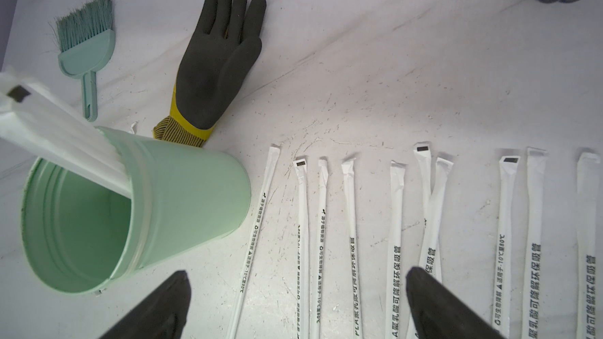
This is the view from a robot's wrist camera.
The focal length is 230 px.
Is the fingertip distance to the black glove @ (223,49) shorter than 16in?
yes
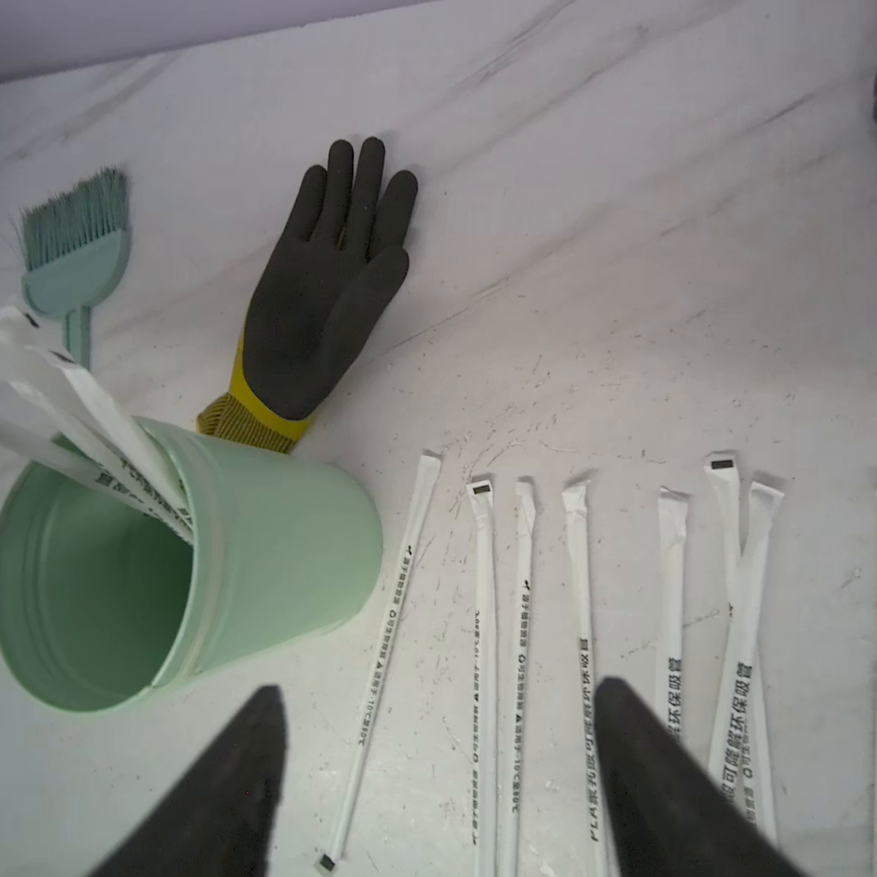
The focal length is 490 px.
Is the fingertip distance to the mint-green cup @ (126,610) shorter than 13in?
yes
